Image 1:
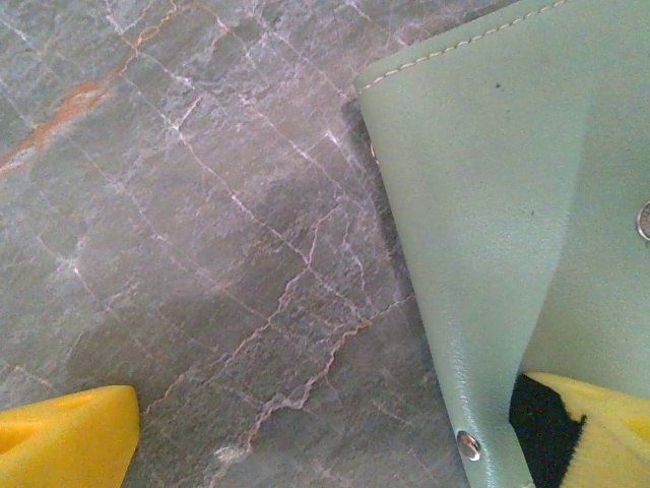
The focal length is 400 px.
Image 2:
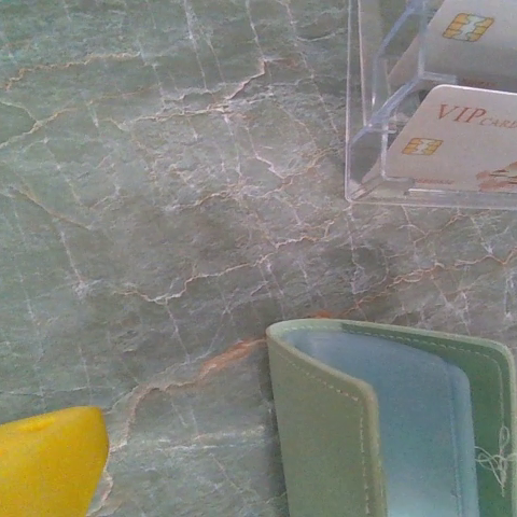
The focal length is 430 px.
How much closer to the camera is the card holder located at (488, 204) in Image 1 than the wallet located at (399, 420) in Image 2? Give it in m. 0.048
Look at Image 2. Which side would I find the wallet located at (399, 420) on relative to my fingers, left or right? right
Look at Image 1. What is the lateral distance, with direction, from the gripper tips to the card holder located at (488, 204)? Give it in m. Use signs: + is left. -0.034
